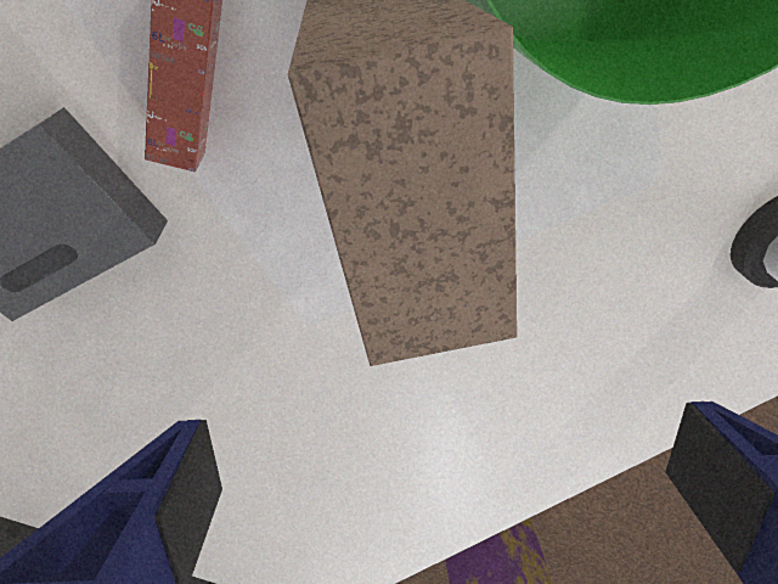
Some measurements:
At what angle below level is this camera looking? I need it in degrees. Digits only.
53
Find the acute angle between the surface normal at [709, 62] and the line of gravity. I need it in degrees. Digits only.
89
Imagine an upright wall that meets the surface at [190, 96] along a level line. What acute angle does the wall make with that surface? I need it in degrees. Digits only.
90
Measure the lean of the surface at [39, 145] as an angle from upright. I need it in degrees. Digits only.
90
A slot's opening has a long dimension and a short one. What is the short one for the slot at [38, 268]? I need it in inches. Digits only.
0.6
